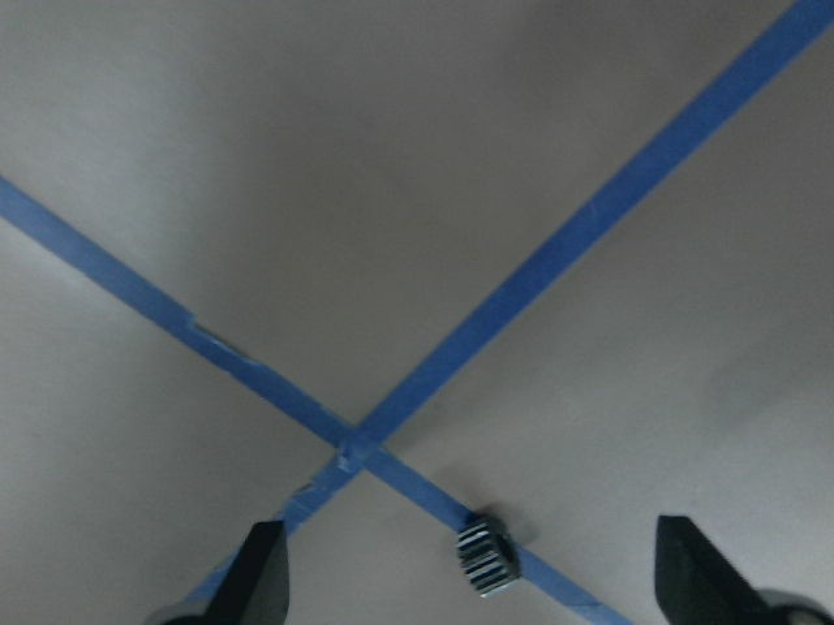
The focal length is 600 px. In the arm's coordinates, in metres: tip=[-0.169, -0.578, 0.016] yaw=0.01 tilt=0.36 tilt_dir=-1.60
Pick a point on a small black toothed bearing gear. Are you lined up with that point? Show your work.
Small black toothed bearing gear: at (488, 554)
Spot straight below the gripper: (463, 473)
Gap right in the picture ~ 0.008 m
Gap up in the picture ~ -0.027 m
Picture right, in the arm's axes = (cos(yaw), sin(yaw)) = (cos(0.01), sin(0.01)) = (1.000, 0.010)
Picture up, in the arm's axes = (-sin(yaw), cos(yaw)) = (-0.010, 1.000)
Move = gap right * picture right + gap up * picture up = 0.008 * (1.000, 0.010) + (-0.027) * (-0.010, 1.000) = (0.008, -0.027) m
Goal = tip + move = (-0.169, -0.578) + (0.008, -0.027) = (-0.161, -0.605) m
Distance to move = sqrt(0.008**2 + (-0.027)**2) = 0.028 m
Lined up (within 0.02 m)? 0.028 >= 0.02, so no
